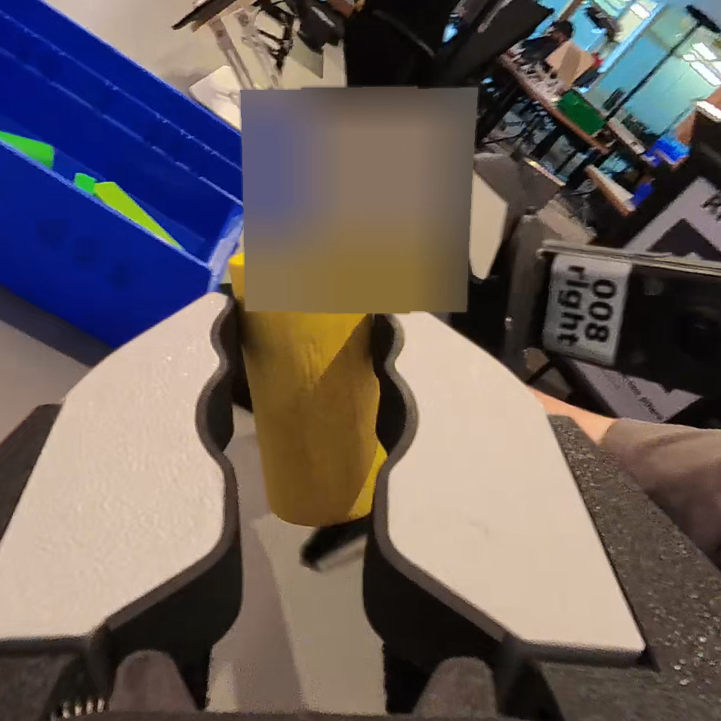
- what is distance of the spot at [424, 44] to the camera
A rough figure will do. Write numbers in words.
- seventy-three inches
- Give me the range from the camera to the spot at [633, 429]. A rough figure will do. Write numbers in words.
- nineteen inches
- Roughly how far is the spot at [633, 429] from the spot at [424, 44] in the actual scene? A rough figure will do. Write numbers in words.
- sixty-eight inches
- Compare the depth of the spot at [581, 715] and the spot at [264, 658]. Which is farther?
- the spot at [264, 658]
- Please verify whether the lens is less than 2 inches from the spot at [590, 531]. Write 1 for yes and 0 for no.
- 0
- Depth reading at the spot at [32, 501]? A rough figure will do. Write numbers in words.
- three inches
